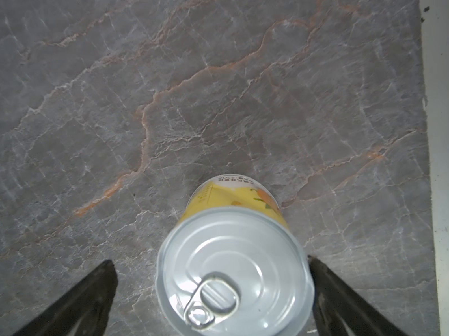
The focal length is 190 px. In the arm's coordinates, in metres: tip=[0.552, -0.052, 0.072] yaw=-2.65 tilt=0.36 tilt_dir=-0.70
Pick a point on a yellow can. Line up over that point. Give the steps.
Yellow can: pixel (234, 272)
Going straight down, the gripper lands at: (207, 271)
Error right in the image ≈ 0.013 m
Error up in the image ≈ 0.007 m
Image right, in the arm's axes = (cos(yaw), sin(yaw)) = (cos(-2.65), sin(-2.65)) = (-0.882, -0.472)
Image up, in the arm's axes = (-sin(yaw), cos(yaw)) = (0.472, -0.882)
Move = error right · image right + error up · image up = 0.013 · (-0.882, -0.472) + 0.007 · (0.472, -0.882) = (-0.008, -0.012) m
Target = tip + move = (0.552, -0.052) + (-0.008, -0.012) = (0.544, -0.064) m
Distance to move = √((-0.008)² + (-0.012)²) = 0.014 m
Lined up before moving (within 0.02 m)? 0.014 < 0.02, so yes
